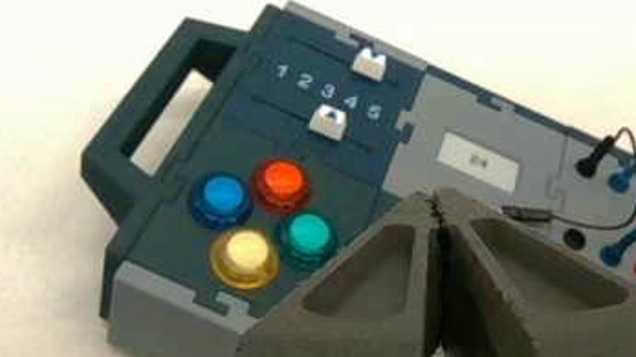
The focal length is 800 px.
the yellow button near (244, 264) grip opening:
3cm
